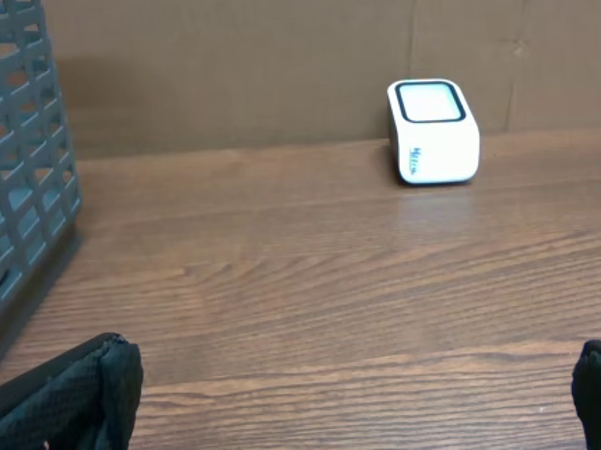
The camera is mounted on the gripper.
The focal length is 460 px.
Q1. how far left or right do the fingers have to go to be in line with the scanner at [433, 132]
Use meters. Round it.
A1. 0.09 m right

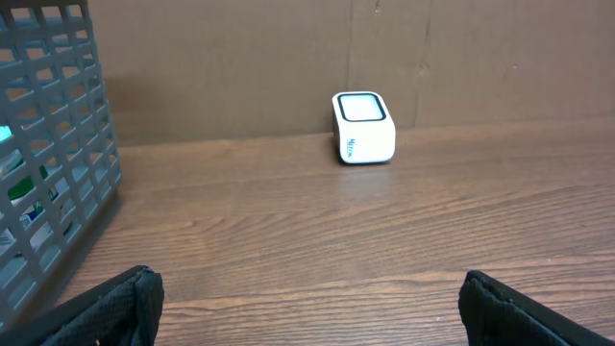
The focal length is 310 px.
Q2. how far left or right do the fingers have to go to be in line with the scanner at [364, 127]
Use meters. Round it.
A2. 0.09 m right

